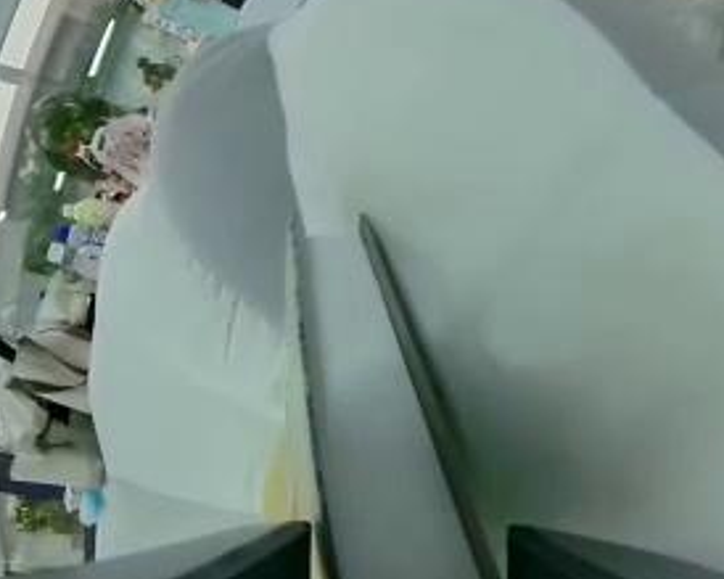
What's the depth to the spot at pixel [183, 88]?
approximately 31.7cm
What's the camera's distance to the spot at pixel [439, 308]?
approximately 13.5cm
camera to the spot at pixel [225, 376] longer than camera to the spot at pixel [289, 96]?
yes
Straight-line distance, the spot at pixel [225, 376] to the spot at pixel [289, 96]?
approximately 32.3cm
